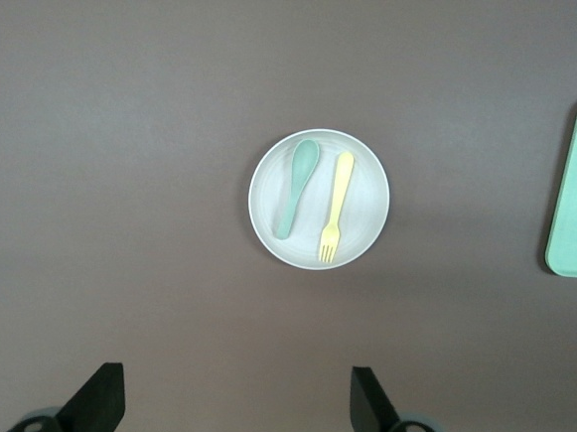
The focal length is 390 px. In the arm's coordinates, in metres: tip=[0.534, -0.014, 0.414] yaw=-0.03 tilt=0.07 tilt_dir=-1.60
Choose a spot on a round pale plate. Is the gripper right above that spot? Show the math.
Round pale plate: at (360, 222)
Where the gripper would land: (255, 239)
Gap right in the image ≈ 0.155 m
Gap up in the image ≈ 0.024 m
Image right, in the arm's axes = (cos(yaw), sin(yaw)) = (cos(-0.03), sin(-0.03)) = (1.000, -0.030)
Image up, in the arm's axes = (-sin(yaw), cos(yaw)) = (0.030, 1.000)
Move = gap right × image right + gap up × image up = 0.155 × (1.000, -0.030) + 0.024 × (0.030, 1.000) = (0.156, 0.019) m
New position = tip + move = (0.534, -0.014) + (0.156, 0.019) = (0.690, 0.005) m
Distance to move = √(0.156² + 0.019²) = 0.157 m
Lined up (within 0.02 m)? 0.157 ≥ 0.02, so no
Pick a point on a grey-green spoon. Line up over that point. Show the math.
Grey-green spoon: at (294, 187)
Where the gripper would land: (255, 239)
Gap right in the image ≈ 0.058 m
Gap up in the image ≈ 0.078 m
Image right, in the arm's axes = (cos(yaw), sin(yaw)) = (cos(-0.03), sin(-0.03)) = (1.000, -0.030)
Image up, in the arm's axes = (-sin(yaw), cos(yaw)) = (0.030, 1.000)
Move = gap right × image right + gap up × image up = 0.058 × (1.000, -0.030) + 0.078 × (0.030, 1.000) = (0.060, 0.076) m
New position = tip + move = (0.534, -0.014) + (0.060, 0.076) = (0.594, 0.062) m
Distance to move = √(0.060² + 0.076²) = 0.097 m
Lined up already (within 0.02 m)? 0.097 ≥ 0.02, so no
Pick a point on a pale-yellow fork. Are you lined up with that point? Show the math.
Pale-yellow fork: at (336, 208)
Where the gripper would land: (255, 239)
Gap right in the image ≈ 0.119 m
Gap up in the image ≈ 0.047 m
Image right, in the arm's axes = (cos(yaw), sin(yaw)) = (cos(-0.03), sin(-0.03)) = (1.000, -0.030)
Image up, in the arm's axes = (-sin(yaw), cos(yaw)) = (0.030, 1.000)
Move = gap right × image right + gap up × image up = 0.119 × (1.000, -0.030) + 0.047 × (0.030, 1.000) = (0.120, 0.043) m
New position = tip + move = (0.534, -0.014) + (0.120, 0.043) = (0.654, 0.029) m
Distance to move = √(0.120² + 0.043²) = 0.127 m
Lined up (within 0.02 m)? 0.127 ≥ 0.02, so no
